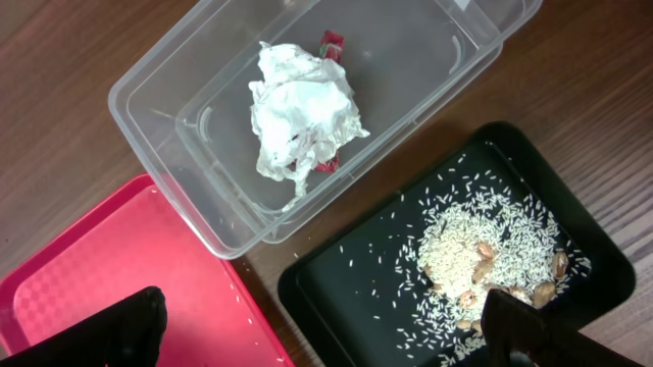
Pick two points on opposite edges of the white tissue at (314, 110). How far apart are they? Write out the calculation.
True span ≈ 9.9 cm
Endpoints: (256, 133), (351, 96)
Span in the image = sqrt((351 - 256)^2 + (133 - 96)^2) = 102 px
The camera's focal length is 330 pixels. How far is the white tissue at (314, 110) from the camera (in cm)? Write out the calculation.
Distance from the camera = focal length * true span / span in the image = 330 * 9.9 / 102 = 32.0 cm
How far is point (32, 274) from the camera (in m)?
0.40
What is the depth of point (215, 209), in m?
0.31
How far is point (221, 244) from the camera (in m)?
0.26
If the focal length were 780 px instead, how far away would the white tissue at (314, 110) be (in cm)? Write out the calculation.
Distance from the camera = focal length * true span / span in the image = 780 * 9.9 / 102 = 75.7 cm
